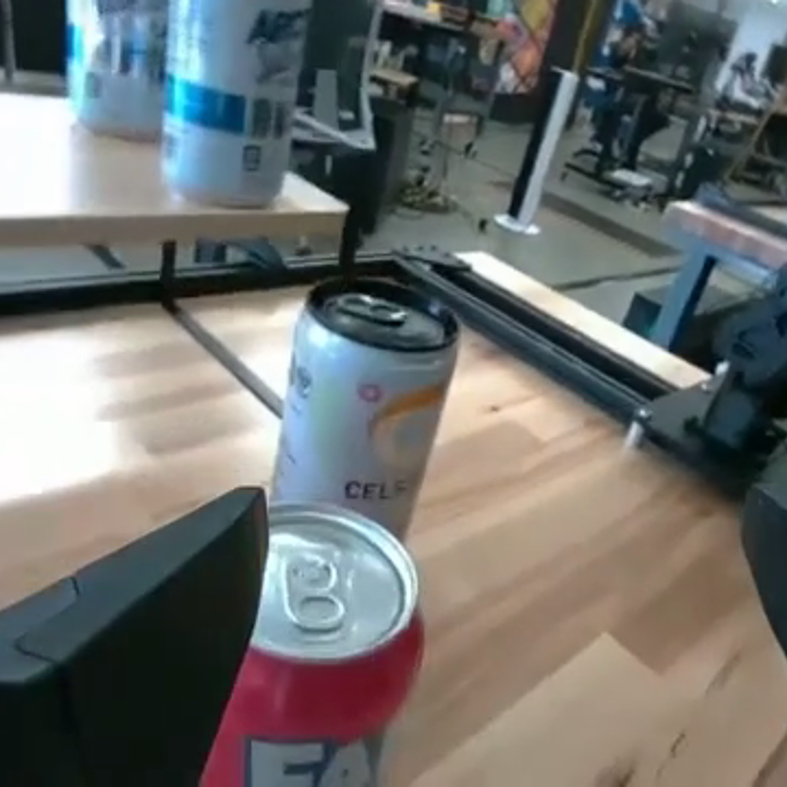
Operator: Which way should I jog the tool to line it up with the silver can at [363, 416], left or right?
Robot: left
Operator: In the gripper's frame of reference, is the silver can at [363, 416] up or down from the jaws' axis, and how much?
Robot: down: 1.2 inches
